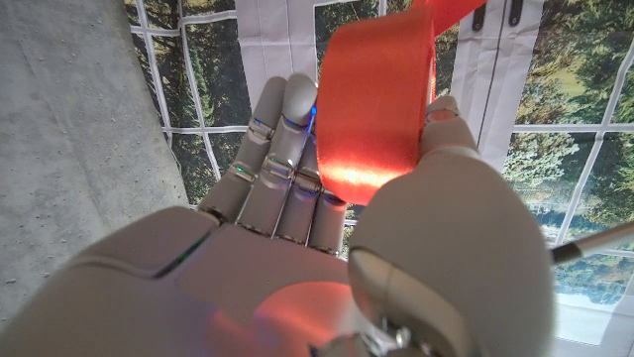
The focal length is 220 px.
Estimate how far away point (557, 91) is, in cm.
33.5
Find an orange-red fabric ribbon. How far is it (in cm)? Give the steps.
Position in the image: (375, 108)
Opposite edges: (323, 61), (426, 105)
Size in pixels = sqrt((426 - 323)^2 + (105 - 61)^2) = 112 px
Actual size: about 4.6 cm
Distance = focal length * actual size / size in pixels = 220 * 4.6 / 112 = 9.0 cm
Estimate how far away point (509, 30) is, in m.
0.325
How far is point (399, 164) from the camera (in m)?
0.086
